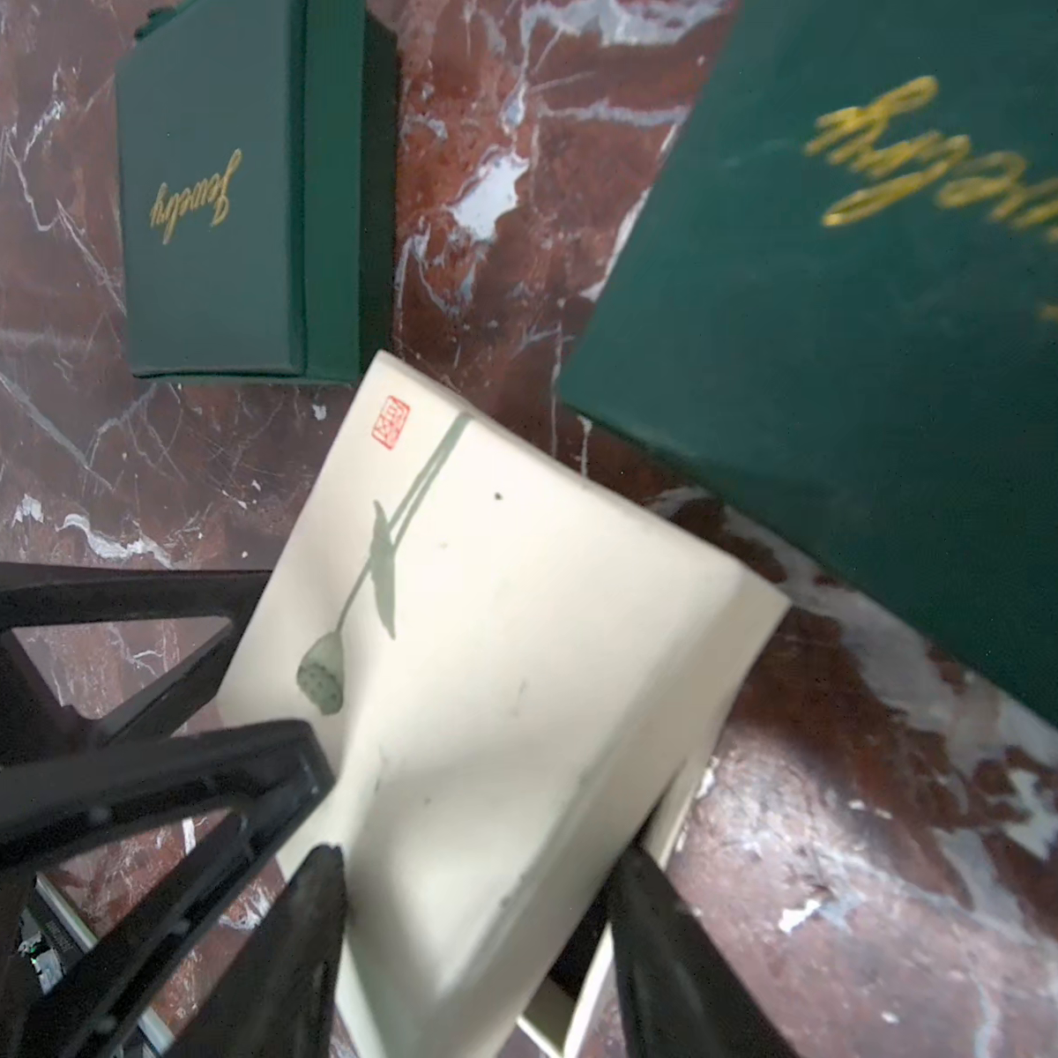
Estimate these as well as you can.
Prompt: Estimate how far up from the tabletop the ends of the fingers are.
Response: 5.3 cm

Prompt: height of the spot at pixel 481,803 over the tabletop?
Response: 5.9 cm

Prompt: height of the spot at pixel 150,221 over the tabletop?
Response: 3.5 cm

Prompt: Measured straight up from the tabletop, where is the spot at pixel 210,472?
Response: 0.0 cm

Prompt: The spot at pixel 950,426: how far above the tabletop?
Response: 3.7 cm

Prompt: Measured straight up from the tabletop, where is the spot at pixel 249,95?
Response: 3.6 cm

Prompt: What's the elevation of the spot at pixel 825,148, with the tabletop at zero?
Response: 3.7 cm

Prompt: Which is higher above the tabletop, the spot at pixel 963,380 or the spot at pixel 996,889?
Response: The spot at pixel 963,380

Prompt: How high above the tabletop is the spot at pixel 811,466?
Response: 3.7 cm

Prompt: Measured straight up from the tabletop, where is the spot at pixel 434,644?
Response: 5.3 cm

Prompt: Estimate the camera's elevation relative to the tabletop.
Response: 12.4 cm

